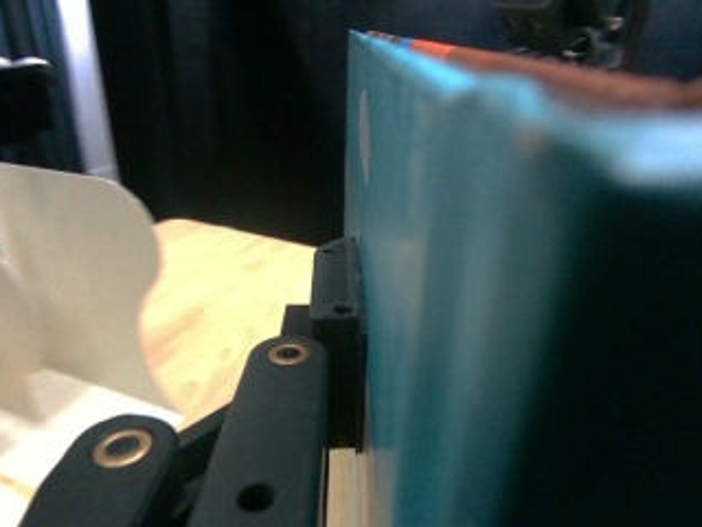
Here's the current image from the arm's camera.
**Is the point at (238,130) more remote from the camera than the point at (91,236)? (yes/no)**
yes

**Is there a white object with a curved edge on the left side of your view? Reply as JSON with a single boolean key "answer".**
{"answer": true}

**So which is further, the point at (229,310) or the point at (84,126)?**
the point at (84,126)

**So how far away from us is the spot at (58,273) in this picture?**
12.8 inches

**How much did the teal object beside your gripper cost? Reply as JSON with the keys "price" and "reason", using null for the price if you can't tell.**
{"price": null, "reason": "The photo doesn't show what it cost."}

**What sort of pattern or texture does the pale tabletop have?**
Light wood grain

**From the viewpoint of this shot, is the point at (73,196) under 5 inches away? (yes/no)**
no

